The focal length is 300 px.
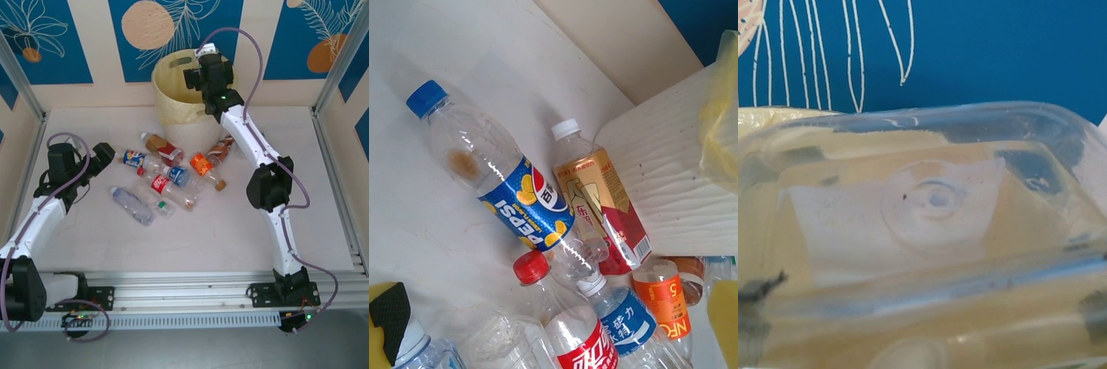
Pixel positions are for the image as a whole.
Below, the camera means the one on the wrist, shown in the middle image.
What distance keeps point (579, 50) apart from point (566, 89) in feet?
0.30

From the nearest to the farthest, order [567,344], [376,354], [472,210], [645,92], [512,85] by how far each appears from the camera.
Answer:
1. [376,354]
2. [567,344]
3. [472,210]
4. [512,85]
5. [645,92]

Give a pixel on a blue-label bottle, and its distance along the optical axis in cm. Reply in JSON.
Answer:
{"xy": [625, 321], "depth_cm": 30.8}

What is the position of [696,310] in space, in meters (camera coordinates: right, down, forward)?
(0.249, 0.220, 0.522)

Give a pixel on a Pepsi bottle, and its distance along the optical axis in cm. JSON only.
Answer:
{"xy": [510, 188], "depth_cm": 24.9}

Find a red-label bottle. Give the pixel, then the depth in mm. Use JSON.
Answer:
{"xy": [579, 342], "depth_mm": 257}

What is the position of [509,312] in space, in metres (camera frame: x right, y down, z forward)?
(-0.041, 0.119, 0.280)

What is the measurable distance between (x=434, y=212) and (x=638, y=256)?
215mm

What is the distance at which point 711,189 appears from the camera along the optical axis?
0.29 meters

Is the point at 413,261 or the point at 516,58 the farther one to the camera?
the point at 516,58

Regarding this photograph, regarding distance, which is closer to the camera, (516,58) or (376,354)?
(376,354)

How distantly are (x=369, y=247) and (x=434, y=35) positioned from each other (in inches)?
8.27

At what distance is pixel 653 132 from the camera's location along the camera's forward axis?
1.133 ft

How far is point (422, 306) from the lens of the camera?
9.10 inches

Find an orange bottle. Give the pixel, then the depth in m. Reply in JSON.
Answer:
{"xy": [666, 300], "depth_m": 0.371}

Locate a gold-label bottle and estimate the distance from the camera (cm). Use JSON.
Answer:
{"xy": [602, 207], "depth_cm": 32.2}

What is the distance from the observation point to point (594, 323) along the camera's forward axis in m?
0.27

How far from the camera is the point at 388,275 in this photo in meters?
0.22

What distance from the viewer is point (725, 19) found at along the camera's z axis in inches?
15.65

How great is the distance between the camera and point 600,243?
0.30 meters

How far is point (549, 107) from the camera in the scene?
38.9 centimetres

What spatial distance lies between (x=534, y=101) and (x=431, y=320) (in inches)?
10.24
